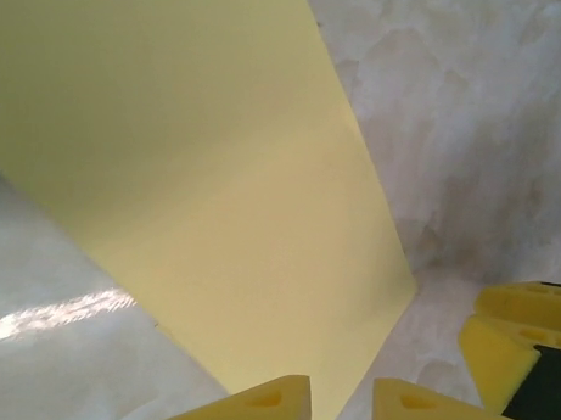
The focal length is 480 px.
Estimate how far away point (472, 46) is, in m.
0.211
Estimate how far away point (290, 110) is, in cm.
15.8
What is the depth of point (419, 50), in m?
0.190
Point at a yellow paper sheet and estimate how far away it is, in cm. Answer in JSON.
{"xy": [147, 83], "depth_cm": 12.6}
